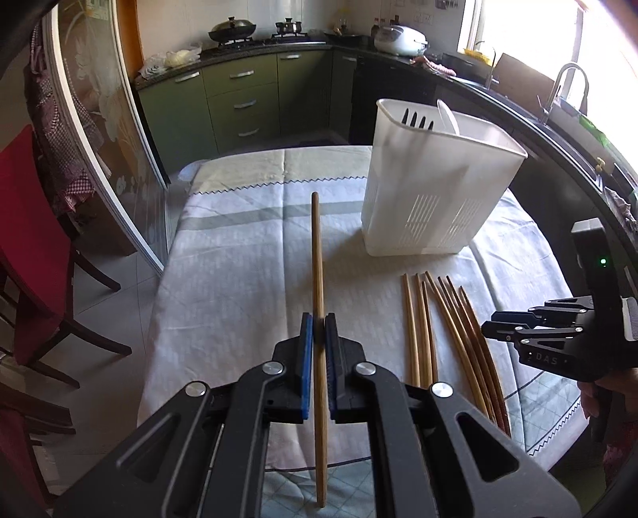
Input: How long would a straight line from the black fork @ (413, 121) to the white spoon @ (449, 116) be? Roughly is fine.
Output: 3 centimetres.
Input: How long would a straight line from the loose sticks @ (427, 331) to the table @ (239, 271) be? Roughly is fine.
Output: 20 centimetres.
Input: How long would a straight line from the bin @ (435, 191) to the surface at (333, 435) be? Roughly is fine.
Output: 22 centimetres.
Input: How long would a straight line from the surface at (153, 350) to the surface at (181, 179) be? Roughly is fine.
Output: 127 centimetres.
Input: How long would a straight line from the surface at (261, 108) to the surface at (127, 136) be? Roughly is fine.
Output: 88 centimetres.
Input: How long would a straight line from the surface at (285, 81) to the surface at (117, 200) be? Roughly is fine.
Output: 126 centimetres.
Input: What's the z-distance of the bin @ (435, 191) from the camera? Roughly is fine.
Output: 18 centimetres.
Input: In this photo, does the black fork @ (413, 121) lie less than 10 centimetres from the point the shot was taken from?
Output: No.
